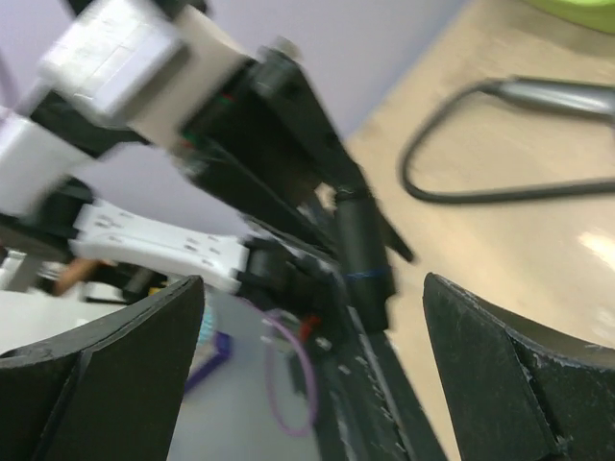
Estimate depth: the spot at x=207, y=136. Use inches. I'd say 6.7 inches.
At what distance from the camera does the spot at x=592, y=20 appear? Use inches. It's roughly 15.6 inches from the lens.
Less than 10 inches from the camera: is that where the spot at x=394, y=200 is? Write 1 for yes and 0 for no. 0
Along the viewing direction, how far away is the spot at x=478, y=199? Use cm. It's about 43.9 centimeters away.
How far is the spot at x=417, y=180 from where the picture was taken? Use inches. It's 21.3 inches away.
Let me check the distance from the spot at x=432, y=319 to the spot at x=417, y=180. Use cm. They're about 43.3 centimeters apart.
